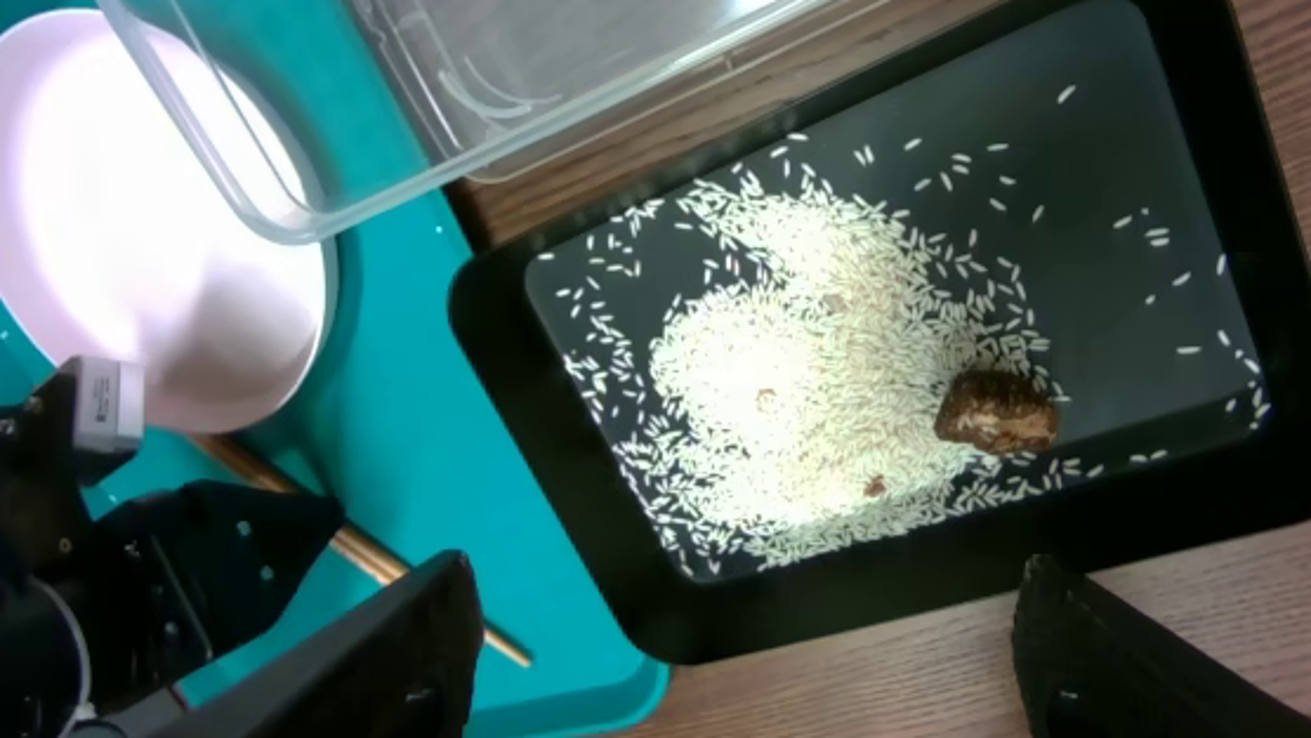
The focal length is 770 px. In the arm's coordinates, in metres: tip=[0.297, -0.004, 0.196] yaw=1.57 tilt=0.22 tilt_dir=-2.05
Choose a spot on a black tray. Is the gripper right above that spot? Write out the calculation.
Black tray: pixel (1123, 31)
Spot straight below the gripper: (853, 237)
Offset right in the image: about 0.082 m
Offset up in the image: about 0.071 m
Image right, in the arm's axes = (cos(yaw), sin(yaw)) = (cos(1.57), sin(1.57)) = (0.001, 1.000)
Image up, in the arm's axes = (-sin(yaw), cos(yaw)) = (-1.000, 0.001)
Move = offset right * image right + offset up * image up = 0.082 * (0.001, 1.000) + 0.071 * (-1.000, 0.001) = (-0.071, 0.082) m
Goal = tip + move = (0.297, -0.004) + (-0.071, 0.082) = (0.226, 0.078) m
Distance to move = sqrt((-0.071)^2 + 0.082^2) = 0.108 m
Lined up (within 0.02 m)? 0.108 >= 0.02, so no
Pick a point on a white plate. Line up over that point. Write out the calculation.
White plate: pixel (140, 279)
Spot straight below the gripper: (853, 237)
Offset right in the image: about -0.332 m
Offset up in the image: about -0.036 m
Image right, in the arm's axes = (cos(yaw), sin(yaw)) = (cos(1.57), sin(1.57)) = (0.001, 1.000)
Image up, in the arm's axes = (-sin(yaw), cos(yaw)) = (-1.000, 0.001)
Move = offset right * image right + offset up * image up = -0.332 * (0.001, 1.000) + (-0.036) * (-1.000, 0.001) = (0.036, -0.332) m
Goal = tip + move = (0.297, -0.004) + (0.036, -0.332) = (0.333, -0.336) m
Distance to move = sqrt(0.036^2 + (-0.332)^2) = 0.334 m
Lined up before the move (within 0.02 m)? 0.334 >= 0.02, so no
